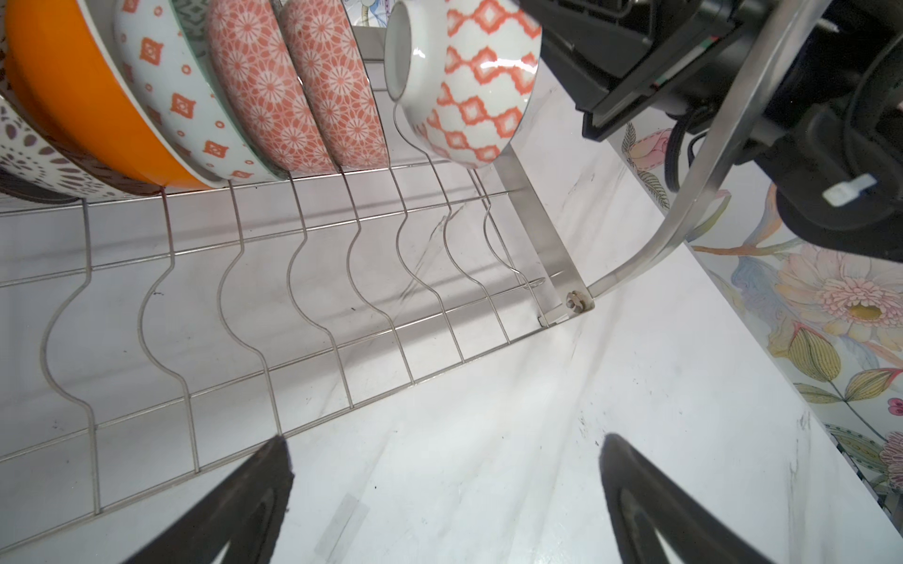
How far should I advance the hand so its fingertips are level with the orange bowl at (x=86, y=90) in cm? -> The approach depth from the fingertips to the orange bowl at (x=86, y=90) is about 9.9 centimeters.
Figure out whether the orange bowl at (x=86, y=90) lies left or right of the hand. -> Relative to the end effector, the orange bowl at (x=86, y=90) falls on the left.
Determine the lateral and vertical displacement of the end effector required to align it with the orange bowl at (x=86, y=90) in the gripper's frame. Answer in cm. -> The alignment correction needed for the orange bowl at (x=86, y=90) in the gripper's frame is 15.8 centimeters to the left and 9.3 centimeters up.
